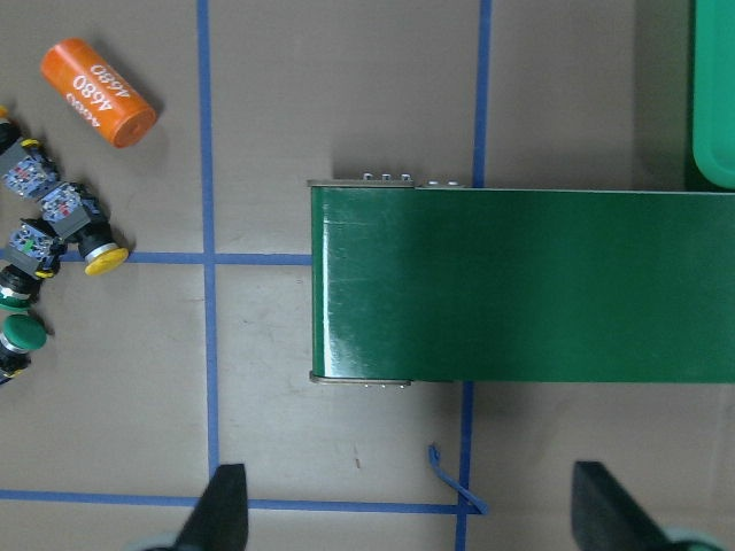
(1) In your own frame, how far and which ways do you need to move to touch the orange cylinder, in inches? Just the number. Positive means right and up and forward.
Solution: (-9.7, +7.7, +10.9)
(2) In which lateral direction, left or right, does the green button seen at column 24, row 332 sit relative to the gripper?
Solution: left
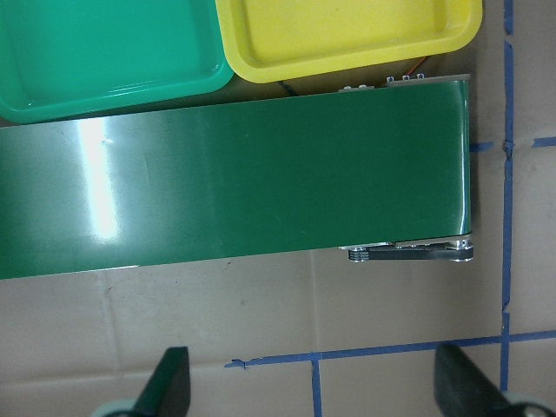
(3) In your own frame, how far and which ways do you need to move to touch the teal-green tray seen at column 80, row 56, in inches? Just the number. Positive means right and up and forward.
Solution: (-8.9, +7.7, +11.3)
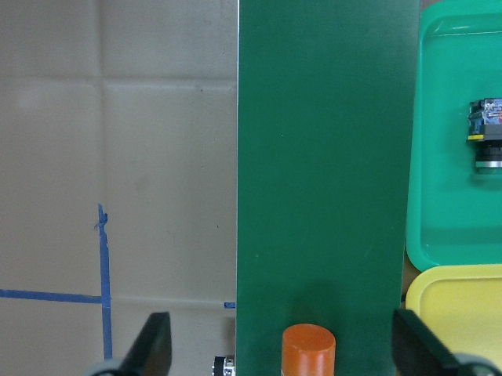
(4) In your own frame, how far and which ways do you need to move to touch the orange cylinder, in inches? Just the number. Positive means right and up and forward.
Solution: (+1.4, -3.6, +5.7)
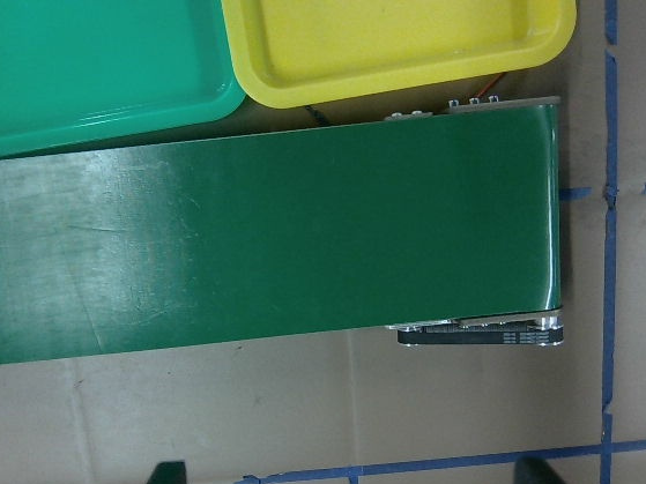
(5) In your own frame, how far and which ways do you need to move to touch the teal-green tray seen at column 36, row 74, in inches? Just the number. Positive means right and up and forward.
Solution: (-9.1, +7.7, +11.3)
